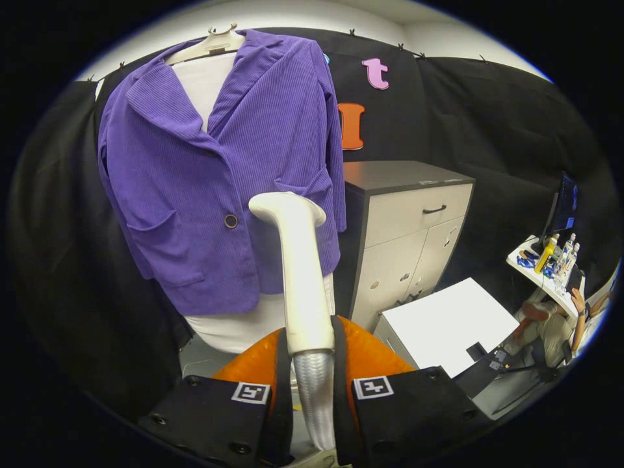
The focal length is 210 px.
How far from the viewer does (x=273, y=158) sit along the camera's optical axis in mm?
322

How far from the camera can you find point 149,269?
1.348ft

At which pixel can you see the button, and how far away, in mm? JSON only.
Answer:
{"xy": [231, 220], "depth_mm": 329}

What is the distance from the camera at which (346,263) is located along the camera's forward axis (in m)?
0.587

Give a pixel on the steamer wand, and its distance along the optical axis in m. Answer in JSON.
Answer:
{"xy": [298, 273], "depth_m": 0.140}

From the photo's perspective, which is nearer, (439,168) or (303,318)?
(303,318)

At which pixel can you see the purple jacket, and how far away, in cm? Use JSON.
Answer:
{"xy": [216, 175], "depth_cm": 29.0}

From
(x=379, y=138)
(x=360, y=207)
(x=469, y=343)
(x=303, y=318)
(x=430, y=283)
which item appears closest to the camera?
(x=303, y=318)

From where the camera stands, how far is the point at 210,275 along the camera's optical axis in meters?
0.363

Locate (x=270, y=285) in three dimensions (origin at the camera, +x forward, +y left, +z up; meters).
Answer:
(0.391, 0.080, -0.111)

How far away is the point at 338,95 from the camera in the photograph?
913 mm

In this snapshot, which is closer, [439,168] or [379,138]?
[439,168]

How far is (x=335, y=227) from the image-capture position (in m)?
0.439

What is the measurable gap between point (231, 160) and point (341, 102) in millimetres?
997

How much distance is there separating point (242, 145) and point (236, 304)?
336 millimetres

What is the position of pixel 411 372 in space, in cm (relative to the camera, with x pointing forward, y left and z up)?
(6.3, -4.1, -6.5)

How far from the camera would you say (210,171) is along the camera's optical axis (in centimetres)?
28.4

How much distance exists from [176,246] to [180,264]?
4.1 cm

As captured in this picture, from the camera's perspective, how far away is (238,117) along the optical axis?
27.1 centimetres

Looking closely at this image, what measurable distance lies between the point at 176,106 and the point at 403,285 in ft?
2.992
